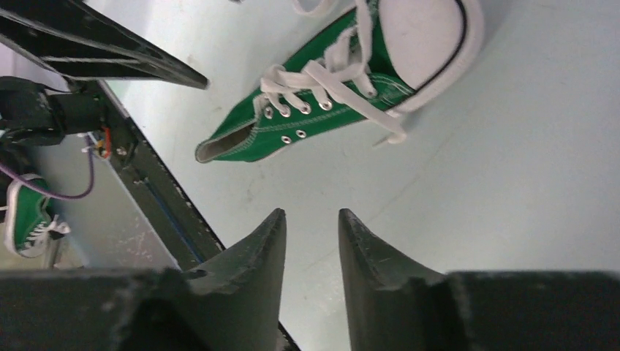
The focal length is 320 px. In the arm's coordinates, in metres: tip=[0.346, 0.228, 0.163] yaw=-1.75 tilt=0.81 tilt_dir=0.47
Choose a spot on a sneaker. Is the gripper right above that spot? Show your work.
Sneaker: at (388, 56)
Spot straight below the gripper: (408, 154)
Gap right in the image ≈ -0.005 m
Gap up in the image ≈ 0.078 m
Image right, in the arm's axes = (cos(yaw), sin(yaw)) = (cos(-1.75), sin(-1.75)) = (-0.178, -0.984)
Image up, in the arm's axes = (-sin(yaw), cos(yaw)) = (0.984, -0.178)
Move = gap right × image right + gap up × image up = -0.005 × (-0.178, -0.984) + 0.078 × (0.984, -0.178) = (0.078, -0.009) m
New position = tip + move = (0.346, 0.228) + (0.078, -0.009) = (0.424, 0.219) m
Distance to move = √(0.078² + (-0.009)²) = 0.079 m
Lined up (within 0.02 m)? 0.079 ≥ 0.02, so no
